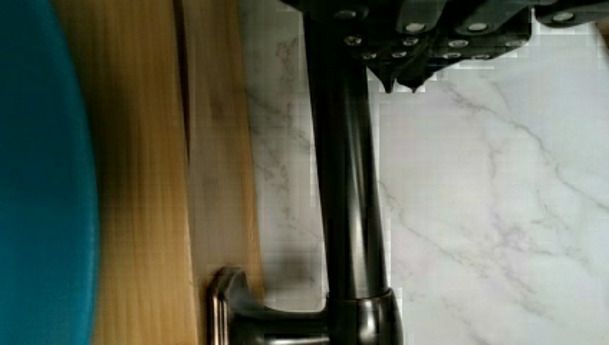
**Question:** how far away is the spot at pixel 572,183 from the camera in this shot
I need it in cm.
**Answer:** It's about 23.5 centimeters away.

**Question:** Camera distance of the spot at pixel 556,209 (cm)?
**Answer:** I'd estimate 23.5 centimeters.

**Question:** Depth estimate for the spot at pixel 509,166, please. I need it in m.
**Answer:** The depth is 0.236 meters.

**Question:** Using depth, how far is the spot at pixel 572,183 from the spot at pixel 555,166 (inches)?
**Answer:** roughly 0.5 inches

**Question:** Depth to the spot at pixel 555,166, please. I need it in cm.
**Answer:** Maybe 23.5 centimeters.

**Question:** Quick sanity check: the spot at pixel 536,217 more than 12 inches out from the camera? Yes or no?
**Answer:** no

